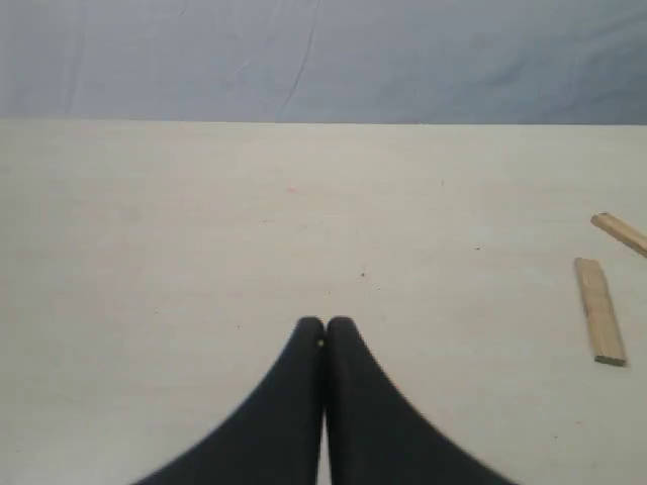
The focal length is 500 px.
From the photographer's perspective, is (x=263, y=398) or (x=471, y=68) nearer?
(x=263, y=398)

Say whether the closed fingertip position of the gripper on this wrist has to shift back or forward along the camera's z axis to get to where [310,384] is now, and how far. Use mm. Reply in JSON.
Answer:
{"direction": "back", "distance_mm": 34}

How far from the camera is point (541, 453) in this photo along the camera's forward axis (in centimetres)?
28.3

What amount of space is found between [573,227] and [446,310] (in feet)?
0.60

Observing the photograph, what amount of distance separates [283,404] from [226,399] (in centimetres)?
25.2

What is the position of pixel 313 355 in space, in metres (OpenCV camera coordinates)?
(-0.002, 0.026, 0.095)

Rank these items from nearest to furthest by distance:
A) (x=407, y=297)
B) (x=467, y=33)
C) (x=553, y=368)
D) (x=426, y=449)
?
(x=426, y=449) → (x=553, y=368) → (x=407, y=297) → (x=467, y=33)

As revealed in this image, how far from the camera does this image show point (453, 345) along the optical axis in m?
0.35

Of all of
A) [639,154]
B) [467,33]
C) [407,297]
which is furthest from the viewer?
[467,33]

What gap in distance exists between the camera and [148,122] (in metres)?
0.67

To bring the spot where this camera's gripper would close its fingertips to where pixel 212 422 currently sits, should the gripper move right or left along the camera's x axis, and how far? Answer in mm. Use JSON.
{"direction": "left", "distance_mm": 66}

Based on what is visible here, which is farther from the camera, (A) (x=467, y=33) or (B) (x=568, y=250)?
(A) (x=467, y=33)

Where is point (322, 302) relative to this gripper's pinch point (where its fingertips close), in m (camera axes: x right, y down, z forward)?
(-0.001, 0.032, 0.263)

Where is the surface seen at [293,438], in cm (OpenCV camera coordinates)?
(-0.4, 3.0, 6.9)

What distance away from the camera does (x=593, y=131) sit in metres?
0.66

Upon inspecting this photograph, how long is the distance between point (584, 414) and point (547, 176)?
31.5 centimetres

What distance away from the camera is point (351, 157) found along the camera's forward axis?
1.942 feet

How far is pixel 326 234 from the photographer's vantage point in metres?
0.46

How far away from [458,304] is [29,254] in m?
0.36

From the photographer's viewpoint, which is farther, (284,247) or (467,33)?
(467,33)

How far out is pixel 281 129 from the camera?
2.150ft

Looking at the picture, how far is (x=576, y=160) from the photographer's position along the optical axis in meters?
0.59

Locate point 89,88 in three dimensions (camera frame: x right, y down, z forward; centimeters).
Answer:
(-35.1, -19.9, 75.9)

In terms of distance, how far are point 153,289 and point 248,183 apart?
0.589ft

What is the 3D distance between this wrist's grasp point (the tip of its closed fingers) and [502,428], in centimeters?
22.4

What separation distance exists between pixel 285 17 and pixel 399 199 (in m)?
0.37

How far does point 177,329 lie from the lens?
1.177ft
